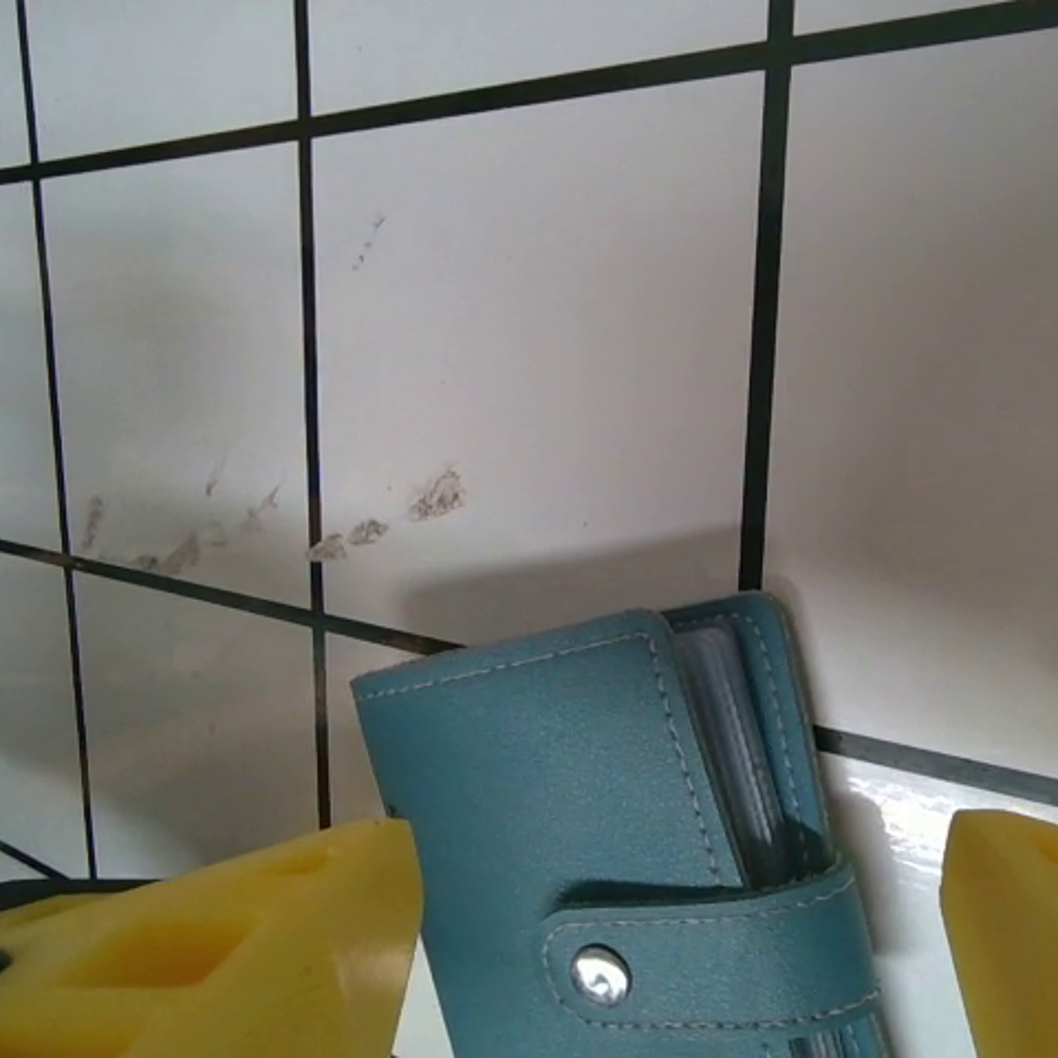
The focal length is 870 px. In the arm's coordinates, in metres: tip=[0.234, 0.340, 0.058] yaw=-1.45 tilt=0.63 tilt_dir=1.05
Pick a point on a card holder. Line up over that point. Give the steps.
Card holder: pixel (605, 781)
Where the gripper would land: (806, 753)
Offset right in the picture ≈ -0.028 m
Offset up in the picture ≈ -0.006 m
Picture right, in the arm's axes = (cos(yaw), sin(yaw)) = (cos(-1.45), sin(-1.45)) = (0.121, -0.993)
Picture up, in the arm's axes = (-sin(yaw), cos(yaw)) = (0.993, 0.121)
Move = offset right × picture right + offset up × picture up = -0.028 × (0.121, -0.993) + (-0.006) × (0.993, 0.121) = (-0.009, 0.027) m
Goal = tip + move = (0.234, 0.340) + (-0.009, 0.027) = (0.225, 0.367) m
Length of the move = √((-0.009)² + 0.027²) = 0.028 m
Lined up before moving (within 0.02 m)? 0.028 ≥ 0.02, so no
